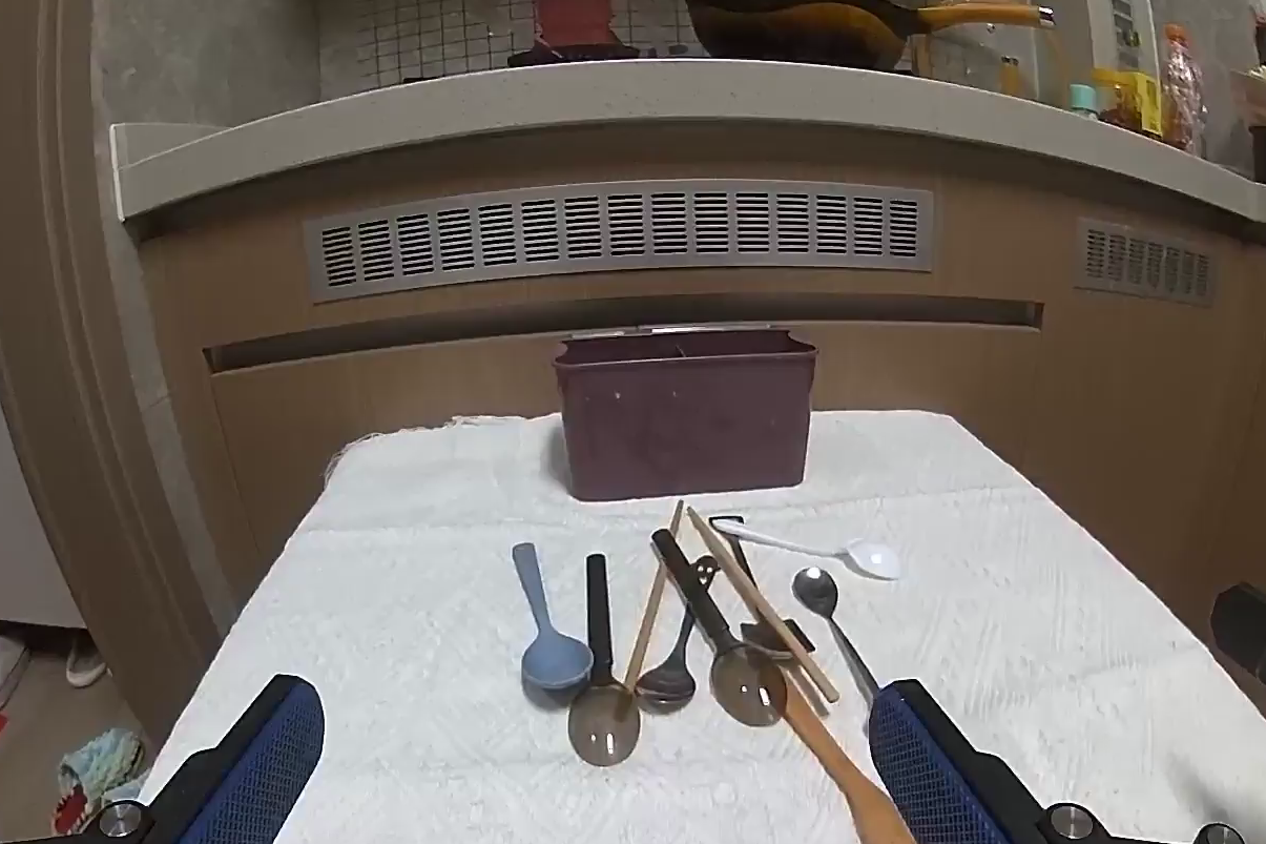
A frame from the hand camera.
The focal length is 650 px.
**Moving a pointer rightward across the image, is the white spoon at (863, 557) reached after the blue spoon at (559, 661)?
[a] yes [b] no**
[a] yes

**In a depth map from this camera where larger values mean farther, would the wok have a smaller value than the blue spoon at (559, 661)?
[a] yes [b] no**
[b] no

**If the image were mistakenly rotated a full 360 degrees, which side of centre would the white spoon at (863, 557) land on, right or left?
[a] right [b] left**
[a] right

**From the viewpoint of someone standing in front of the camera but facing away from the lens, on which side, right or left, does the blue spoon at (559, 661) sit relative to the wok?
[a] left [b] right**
[a] left

